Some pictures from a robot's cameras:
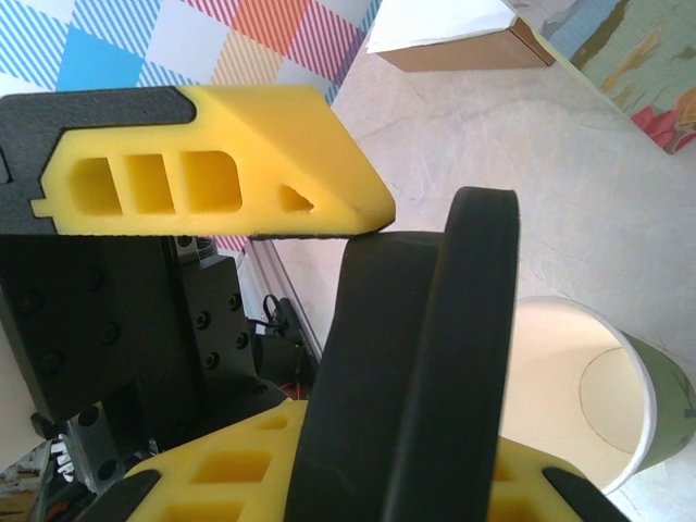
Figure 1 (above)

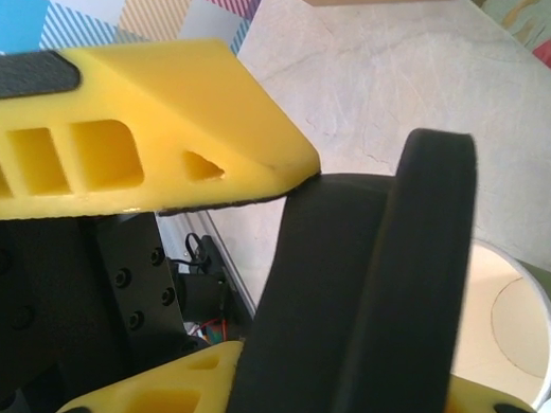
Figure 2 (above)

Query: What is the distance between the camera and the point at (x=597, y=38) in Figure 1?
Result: It's 192 mm away.
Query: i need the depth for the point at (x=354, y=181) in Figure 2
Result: That's 64 mm.
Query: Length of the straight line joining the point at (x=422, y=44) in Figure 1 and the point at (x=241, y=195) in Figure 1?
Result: Somewhere around 386 mm.
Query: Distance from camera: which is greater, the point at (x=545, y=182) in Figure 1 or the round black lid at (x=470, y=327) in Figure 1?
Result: The point at (x=545, y=182) in Figure 1 is the more distant one.
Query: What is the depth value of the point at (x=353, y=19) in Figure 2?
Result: Looks like 436 mm.
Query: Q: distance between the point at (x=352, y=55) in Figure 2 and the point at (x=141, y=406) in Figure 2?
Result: Straight line: 419 mm.
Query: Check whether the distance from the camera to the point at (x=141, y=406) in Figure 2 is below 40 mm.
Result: no
